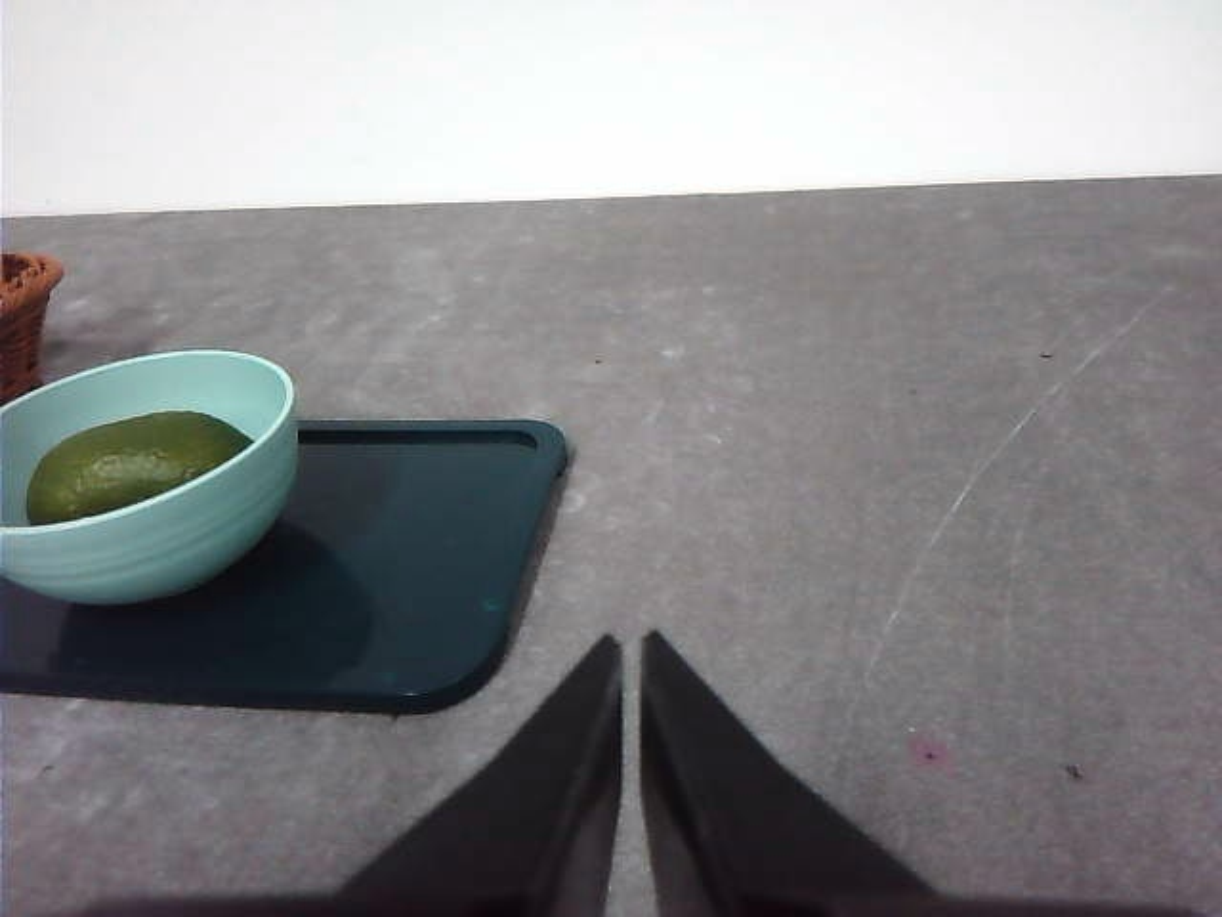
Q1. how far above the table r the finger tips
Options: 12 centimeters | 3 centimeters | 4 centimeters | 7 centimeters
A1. 12 centimeters

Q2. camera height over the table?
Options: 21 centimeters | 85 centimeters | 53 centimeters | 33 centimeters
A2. 21 centimeters

